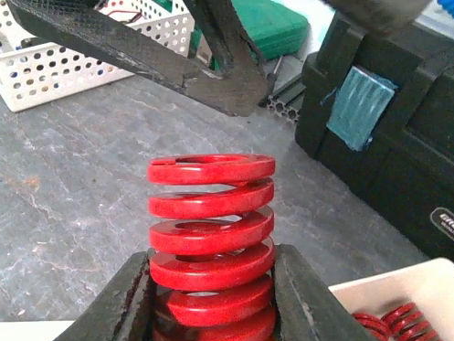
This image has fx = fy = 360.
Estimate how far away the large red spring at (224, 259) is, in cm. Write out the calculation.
Actual size ≈ 2.8 cm
Endpoints: (150, 260), (273, 259)
Size in the image = √((273 − 150)² + (260 − 259)²) = 123 px
Depth = focal length × actual size ÷ size in the image = 360 × 2.8 ÷ 123 = 8.2 cm
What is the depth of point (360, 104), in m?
0.323
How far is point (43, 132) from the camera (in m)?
0.413
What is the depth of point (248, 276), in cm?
7.7
